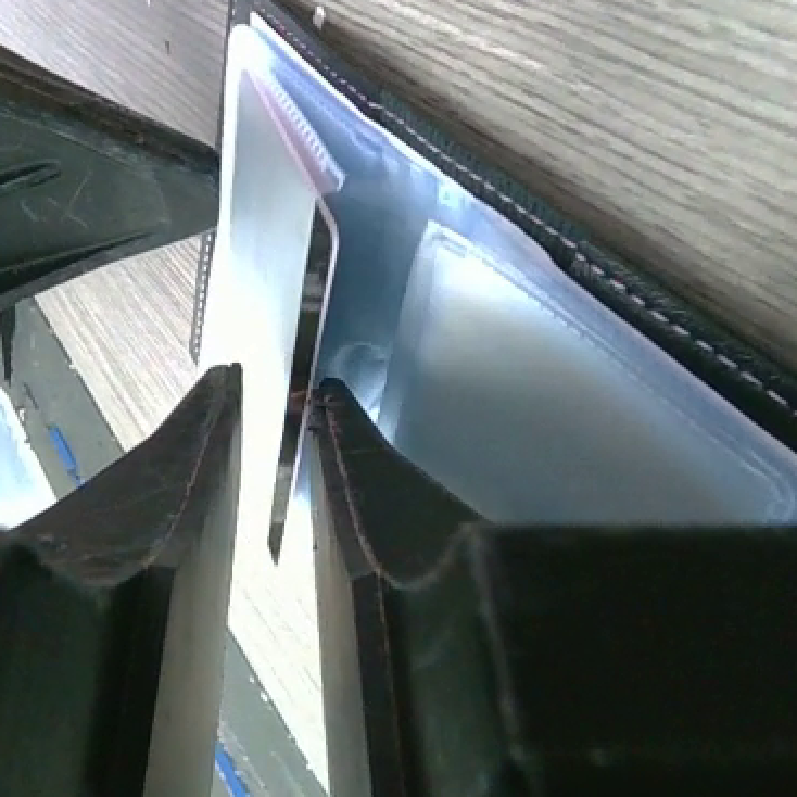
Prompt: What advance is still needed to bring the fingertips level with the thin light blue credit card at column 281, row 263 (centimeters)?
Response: 1.7

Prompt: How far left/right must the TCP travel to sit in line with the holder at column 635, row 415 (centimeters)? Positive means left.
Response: -4.6

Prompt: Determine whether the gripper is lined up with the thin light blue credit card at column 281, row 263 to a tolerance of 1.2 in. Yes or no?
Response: yes

